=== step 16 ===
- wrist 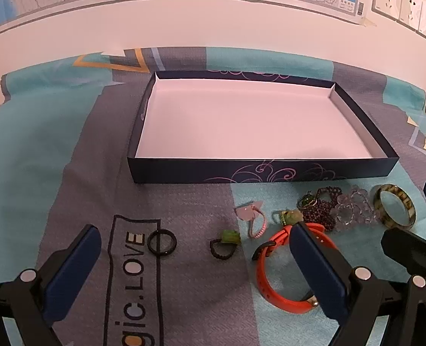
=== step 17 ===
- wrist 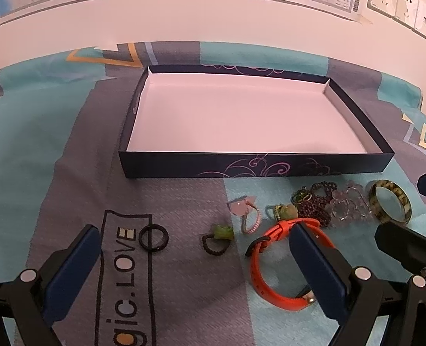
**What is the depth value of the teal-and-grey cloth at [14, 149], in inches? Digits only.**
8.2

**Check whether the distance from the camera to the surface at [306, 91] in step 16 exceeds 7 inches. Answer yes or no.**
Yes

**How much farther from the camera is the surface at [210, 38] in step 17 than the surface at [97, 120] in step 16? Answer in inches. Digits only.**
3.5

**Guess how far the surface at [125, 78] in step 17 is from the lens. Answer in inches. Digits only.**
13.0

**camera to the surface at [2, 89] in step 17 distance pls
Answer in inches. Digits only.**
12.4

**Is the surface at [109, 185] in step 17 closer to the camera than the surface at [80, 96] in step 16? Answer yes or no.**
Yes

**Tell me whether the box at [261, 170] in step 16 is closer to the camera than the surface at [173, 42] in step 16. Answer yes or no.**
Yes

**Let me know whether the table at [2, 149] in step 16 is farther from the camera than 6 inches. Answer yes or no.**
Yes

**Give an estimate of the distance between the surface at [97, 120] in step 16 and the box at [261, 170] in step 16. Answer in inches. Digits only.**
8.4

